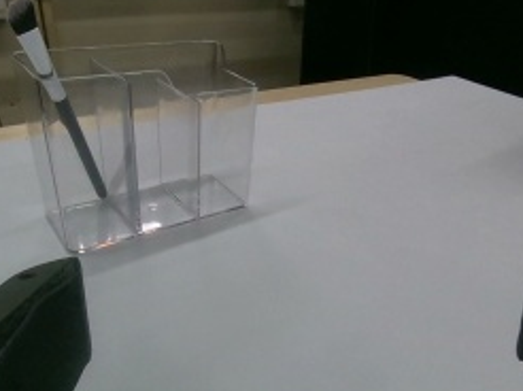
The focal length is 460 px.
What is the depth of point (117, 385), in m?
0.199
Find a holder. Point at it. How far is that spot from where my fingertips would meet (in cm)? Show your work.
Where the fingertips would meet: pixel (295, 274), depth ≈ 11.4 cm
Holder: pixel (162, 103), depth ≈ 25.0 cm
Ahead = object depth − fingertip depth = 25.0 − 11.4 = 13.6 cm
Right of the fingertips ≈ -6.0 cm
Down from the fingertips ≈ -8.4 cm
Straight-line distance = √(ahead² + right² + down²) = √(13.6² + (-6.0)² + (-8.4)²) = 17.1 cm
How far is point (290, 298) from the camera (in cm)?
25.3
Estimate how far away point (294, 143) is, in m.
0.437
